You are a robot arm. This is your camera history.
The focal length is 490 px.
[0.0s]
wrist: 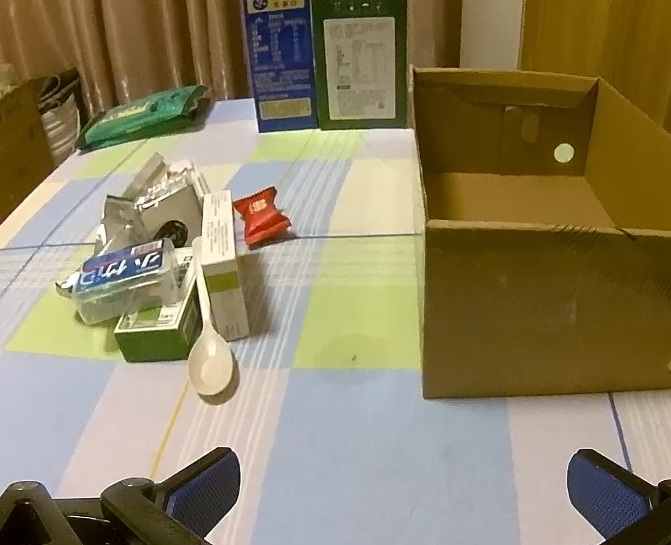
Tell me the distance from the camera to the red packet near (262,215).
Approximately 47.5 cm
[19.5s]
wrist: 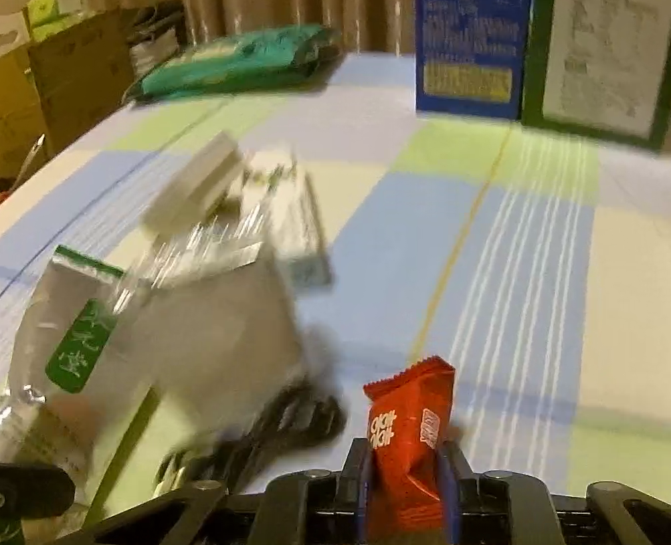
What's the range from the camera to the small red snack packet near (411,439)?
Approximately 12.1 cm
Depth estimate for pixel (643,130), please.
Approximately 33.3 cm
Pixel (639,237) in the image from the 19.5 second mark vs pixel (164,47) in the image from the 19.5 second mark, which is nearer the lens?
Pixel (639,237) in the image from the 19.5 second mark
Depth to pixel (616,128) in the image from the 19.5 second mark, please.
Approximately 34.3 cm
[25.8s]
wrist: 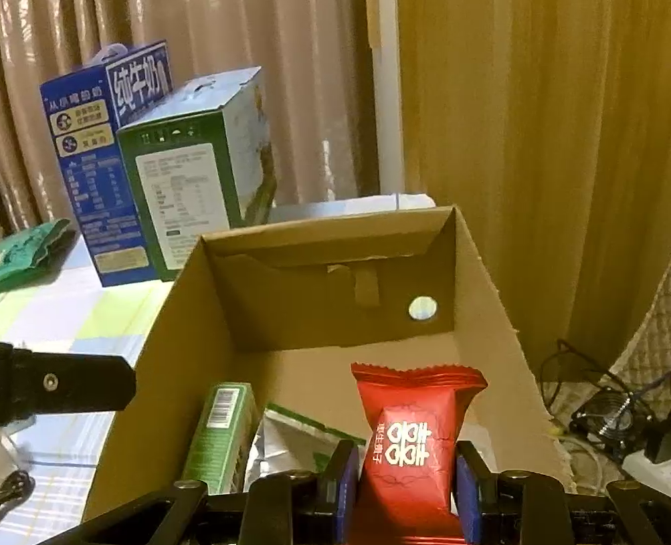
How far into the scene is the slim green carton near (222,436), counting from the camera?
Approximately 30.1 cm
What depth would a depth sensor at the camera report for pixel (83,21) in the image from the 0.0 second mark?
Approximately 141.7 cm
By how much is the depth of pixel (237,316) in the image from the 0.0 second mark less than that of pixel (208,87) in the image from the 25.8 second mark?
24.0 cm
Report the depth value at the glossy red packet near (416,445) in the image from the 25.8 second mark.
Approximately 12.1 cm
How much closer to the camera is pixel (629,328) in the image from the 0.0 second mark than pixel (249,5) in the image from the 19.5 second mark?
107.8 cm
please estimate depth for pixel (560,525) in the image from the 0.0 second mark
Approximately 22.1 cm
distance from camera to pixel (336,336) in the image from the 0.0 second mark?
Approximately 36.2 cm
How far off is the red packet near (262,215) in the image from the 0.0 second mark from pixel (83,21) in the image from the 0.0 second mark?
Approximately 149.3 cm
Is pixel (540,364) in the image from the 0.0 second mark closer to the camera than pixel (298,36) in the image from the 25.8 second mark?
Yep
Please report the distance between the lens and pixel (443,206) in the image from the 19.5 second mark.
Approximately 30.2 cm
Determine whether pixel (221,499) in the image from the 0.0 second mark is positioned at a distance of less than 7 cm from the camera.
Nope
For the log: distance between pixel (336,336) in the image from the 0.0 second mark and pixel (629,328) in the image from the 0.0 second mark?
Approximately 20.1 cm
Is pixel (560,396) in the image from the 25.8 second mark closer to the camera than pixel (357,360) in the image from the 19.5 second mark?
Nope
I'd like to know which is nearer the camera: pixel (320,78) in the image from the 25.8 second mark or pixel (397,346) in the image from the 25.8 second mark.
Pixel (397,346) in the image from the 25.8 second mark
